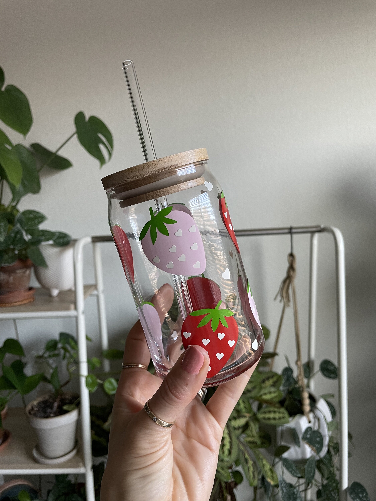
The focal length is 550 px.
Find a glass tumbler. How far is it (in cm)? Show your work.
Position in the image: (184, 264)
Edge pixels: (148, 162), (226, 381)
Apparent span = √((226 − 148)² + (381 − 162)²) = 232 px
True span ≈ 14.3 cm
Depth = focal length × true span ÷ apparent span = 550 × 14.3 ÷ 232 = 33.9 cm
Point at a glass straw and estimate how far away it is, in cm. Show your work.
Position in the image: (148, 157)
Edge pixels: (128, 59), (186, 315)
Apparent span = √((186 − 128)² + (315 − 59)²) = 262 px
True span ≈ 16.7 cm
Depth = focal length × true span ÷ apparent span = 550 × 16.7 ÷ 262 = 35.1 cm
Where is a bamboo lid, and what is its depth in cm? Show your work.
Position in the image: (152, 170)
Edge pixels: (104, 187), (207, 152)
Apparent span = √((207 − 104)² + (187 − 152)²) = 109 px
True span ≈ 6.3 cm
Depth = focal length × true span ÷ apparent span = 550 × 6.3 ÷ 109 = 31.8 cm
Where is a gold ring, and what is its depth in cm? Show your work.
Position in the image: (156, 418)
Edge pixels: (145, 407), (170, 427)
Apparent span = √((170 − 145)² + (427 − 407)²) = 32 px
True span ≈ 2.1 cm
Depth = focal length × true span ÷ apparent span = 550 × 2.1 ÷ 32 = 36.1 cm
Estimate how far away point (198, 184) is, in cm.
33.5
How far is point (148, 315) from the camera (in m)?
0.346
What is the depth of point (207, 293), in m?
0.335
